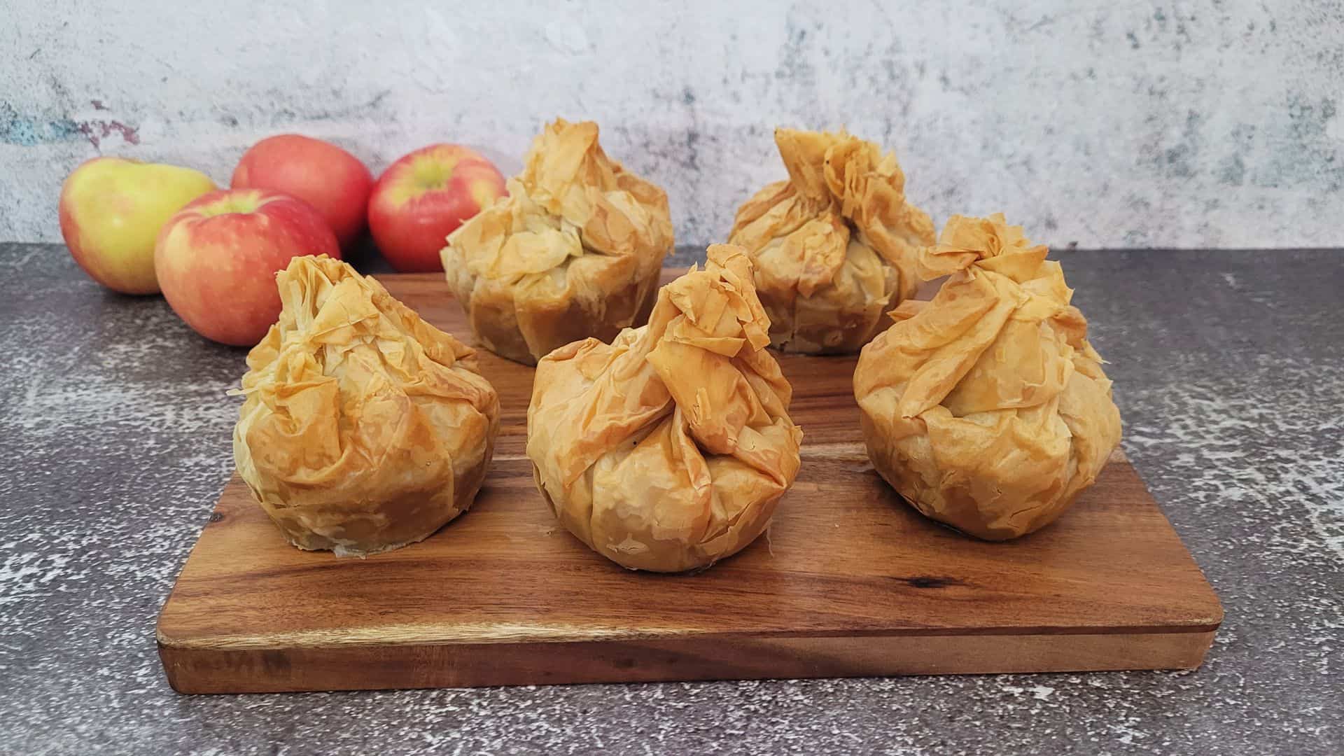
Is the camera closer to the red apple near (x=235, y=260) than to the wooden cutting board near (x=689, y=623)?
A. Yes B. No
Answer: B.
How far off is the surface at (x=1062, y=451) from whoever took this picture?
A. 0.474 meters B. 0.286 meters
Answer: A.
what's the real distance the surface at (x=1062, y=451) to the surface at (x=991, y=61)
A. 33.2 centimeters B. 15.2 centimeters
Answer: A.
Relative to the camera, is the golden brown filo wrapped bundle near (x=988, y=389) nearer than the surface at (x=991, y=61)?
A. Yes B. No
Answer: A.
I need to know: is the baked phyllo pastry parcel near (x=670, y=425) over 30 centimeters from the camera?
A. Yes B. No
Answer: A.
